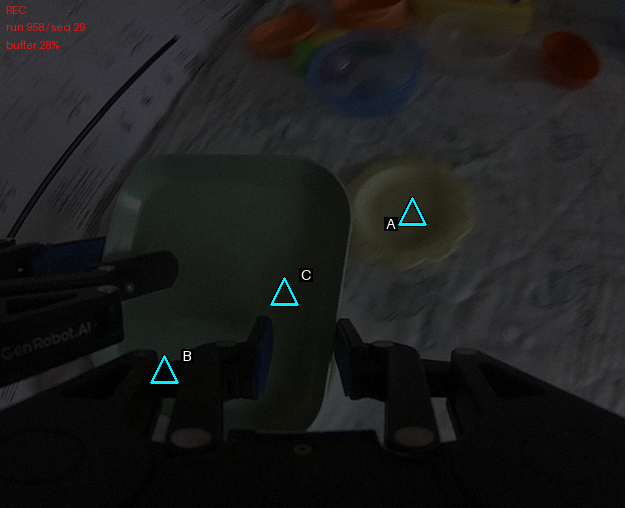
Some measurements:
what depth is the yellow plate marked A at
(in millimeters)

Around 274 mm.

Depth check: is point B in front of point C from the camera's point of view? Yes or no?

Yes.

